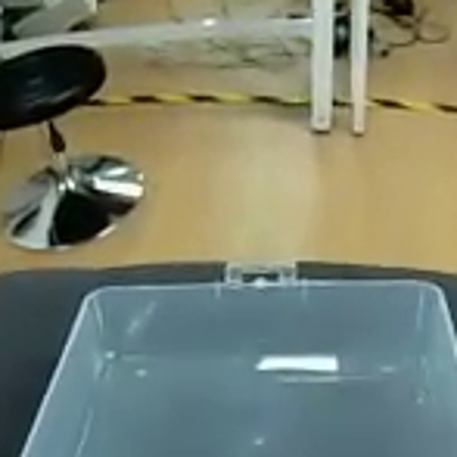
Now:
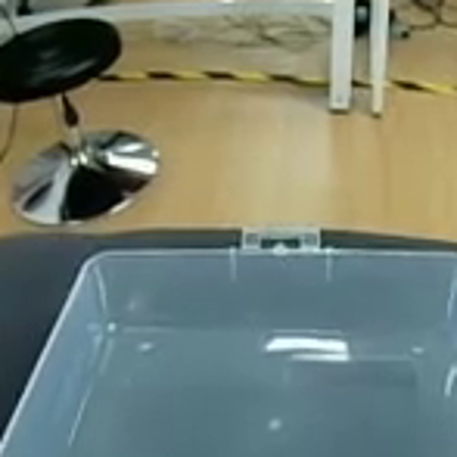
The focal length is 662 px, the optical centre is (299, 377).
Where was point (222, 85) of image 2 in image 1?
[205, 108]
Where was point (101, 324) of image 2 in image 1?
[101, 353]
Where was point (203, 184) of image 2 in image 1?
[188, 208]
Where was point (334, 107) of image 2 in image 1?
[316, 127]
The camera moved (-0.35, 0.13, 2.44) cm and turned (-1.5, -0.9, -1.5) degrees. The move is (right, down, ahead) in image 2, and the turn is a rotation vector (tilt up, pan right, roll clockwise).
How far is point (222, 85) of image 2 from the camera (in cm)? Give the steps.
Match in image 1: (205, 108)
Lens distortion: too large to triangulate
Depth by eye ≈ 176.8 cm
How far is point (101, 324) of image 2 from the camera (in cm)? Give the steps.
Match in image 1: (101, 353)
Lens distortion: too large to triangulate
Depth by eye ≈ 21.6 cm
